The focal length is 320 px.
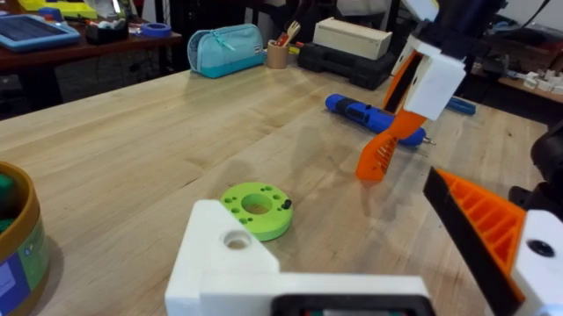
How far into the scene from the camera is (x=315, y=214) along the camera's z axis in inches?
16.43

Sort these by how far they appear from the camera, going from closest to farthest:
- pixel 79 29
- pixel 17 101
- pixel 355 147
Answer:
pixel 355 147 < pixel 79 29 < pixel 17 101

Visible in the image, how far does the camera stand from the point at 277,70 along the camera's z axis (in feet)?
2.796

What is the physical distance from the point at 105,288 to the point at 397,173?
1.415ft

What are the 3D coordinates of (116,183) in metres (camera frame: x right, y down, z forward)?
(-0.212, 0.030, 0.417)

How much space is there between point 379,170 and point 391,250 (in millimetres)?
139

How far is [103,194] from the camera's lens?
0.399 metres

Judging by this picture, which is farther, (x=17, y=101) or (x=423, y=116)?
(x=17, y=101)

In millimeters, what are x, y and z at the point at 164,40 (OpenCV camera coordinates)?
(-481, -509, 1351)

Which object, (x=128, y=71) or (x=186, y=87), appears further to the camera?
(x=128, y=71)

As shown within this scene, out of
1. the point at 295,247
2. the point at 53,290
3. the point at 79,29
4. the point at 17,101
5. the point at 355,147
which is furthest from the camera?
the point at 17,101

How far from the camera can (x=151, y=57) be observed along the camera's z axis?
2524 mm

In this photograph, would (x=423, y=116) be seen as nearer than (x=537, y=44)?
Yes

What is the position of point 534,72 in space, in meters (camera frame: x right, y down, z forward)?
(1.322, -0.461, 1.657)

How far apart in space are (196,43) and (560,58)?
2.020 metres

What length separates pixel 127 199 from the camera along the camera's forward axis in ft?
1.300

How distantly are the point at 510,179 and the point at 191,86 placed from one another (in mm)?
638

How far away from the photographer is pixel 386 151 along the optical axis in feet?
1.535

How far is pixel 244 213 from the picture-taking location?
0.373 metres

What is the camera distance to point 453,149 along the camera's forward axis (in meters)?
0.614

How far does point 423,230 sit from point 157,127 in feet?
1.447

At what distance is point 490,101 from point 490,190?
1346mm

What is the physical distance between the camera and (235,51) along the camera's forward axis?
77.4 centimetres
